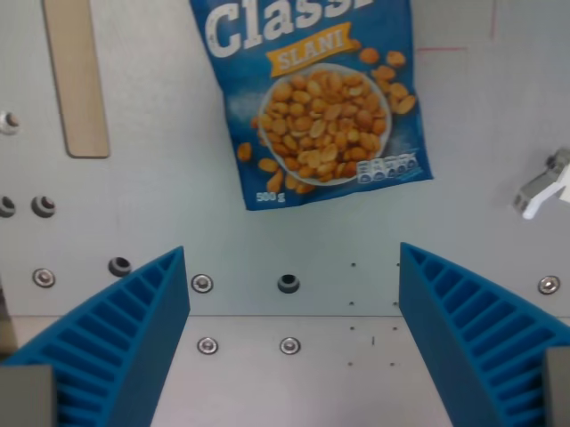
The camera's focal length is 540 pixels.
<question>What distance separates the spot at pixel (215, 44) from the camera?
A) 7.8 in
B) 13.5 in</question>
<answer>B</answer>
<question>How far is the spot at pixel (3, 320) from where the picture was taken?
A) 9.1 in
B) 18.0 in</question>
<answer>B</answer>
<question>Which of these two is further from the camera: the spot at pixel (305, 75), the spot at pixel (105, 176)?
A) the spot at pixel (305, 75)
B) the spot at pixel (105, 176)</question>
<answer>B</answer>
